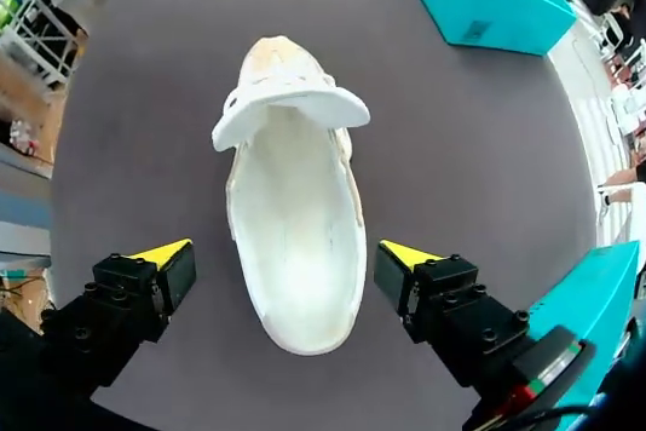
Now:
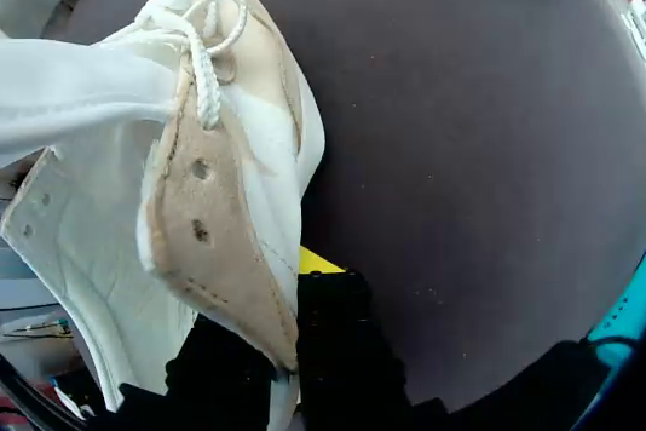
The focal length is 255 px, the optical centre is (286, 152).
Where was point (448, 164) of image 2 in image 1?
[410, 177]
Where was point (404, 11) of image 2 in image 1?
[403, 84]
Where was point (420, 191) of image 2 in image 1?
[393, 188]
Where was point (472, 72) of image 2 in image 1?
[434, 129]
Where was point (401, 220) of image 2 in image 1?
[380, 202]
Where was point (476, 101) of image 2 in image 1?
[432, 146]
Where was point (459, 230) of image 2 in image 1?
[412, 215]
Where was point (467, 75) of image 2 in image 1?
[431, 131]
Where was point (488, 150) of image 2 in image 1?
[434, 174]
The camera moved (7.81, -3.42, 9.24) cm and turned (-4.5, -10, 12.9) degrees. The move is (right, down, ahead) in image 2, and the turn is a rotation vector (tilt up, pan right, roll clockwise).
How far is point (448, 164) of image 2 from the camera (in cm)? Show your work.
Same point in image 1: (410, 177)
Lens distortion: too large to triangulate
Depth by eye ≈ 13.1 cm
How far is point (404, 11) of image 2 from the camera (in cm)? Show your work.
Same point in image 1: (403, 84)
Lens distortion: too large to triangulate
Depth by eye ≈ 15.6 cm
